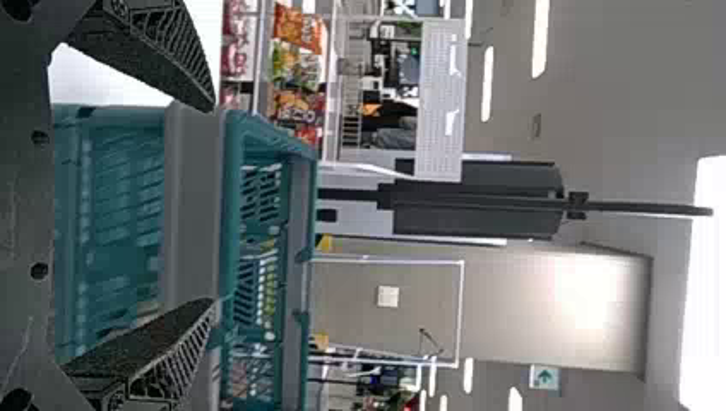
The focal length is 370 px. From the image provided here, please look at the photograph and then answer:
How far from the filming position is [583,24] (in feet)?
11.04

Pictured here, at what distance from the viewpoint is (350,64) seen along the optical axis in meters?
1.50

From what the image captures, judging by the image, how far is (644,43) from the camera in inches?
100.11

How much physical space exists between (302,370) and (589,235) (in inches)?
117.05

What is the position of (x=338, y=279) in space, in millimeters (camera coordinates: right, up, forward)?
(-159, -483, 2362)

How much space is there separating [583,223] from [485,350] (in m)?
1.47

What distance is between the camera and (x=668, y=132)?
2.21 meters

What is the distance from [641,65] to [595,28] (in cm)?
86.5

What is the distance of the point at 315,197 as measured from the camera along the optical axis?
0.59 metres

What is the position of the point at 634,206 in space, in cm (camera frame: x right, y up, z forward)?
(107.4, -0.9, 145.4)

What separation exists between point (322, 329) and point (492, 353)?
1062 mm

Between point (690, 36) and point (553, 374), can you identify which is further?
point (553, 374)

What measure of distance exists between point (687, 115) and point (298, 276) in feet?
8.29

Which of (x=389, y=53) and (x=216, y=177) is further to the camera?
(x=389, y=53)

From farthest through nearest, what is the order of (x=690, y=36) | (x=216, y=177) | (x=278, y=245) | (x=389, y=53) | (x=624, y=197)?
1. (x=389, y=53)
2. (x=624, y=197)
3. (x=690, y=36)
4. (x=278, y=245)
5. (x=216, y=177)

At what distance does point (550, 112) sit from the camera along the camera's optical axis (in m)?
3.82

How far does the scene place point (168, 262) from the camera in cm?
29.6

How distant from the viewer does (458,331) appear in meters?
2.08

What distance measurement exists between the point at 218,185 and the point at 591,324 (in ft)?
8.34

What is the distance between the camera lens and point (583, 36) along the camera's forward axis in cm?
334.1

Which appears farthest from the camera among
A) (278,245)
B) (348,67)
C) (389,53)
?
(389,53)

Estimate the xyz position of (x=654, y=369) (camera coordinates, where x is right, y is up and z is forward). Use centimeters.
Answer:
(168.4, -95.3, 211.9)

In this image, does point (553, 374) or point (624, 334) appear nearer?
point (624, 334)
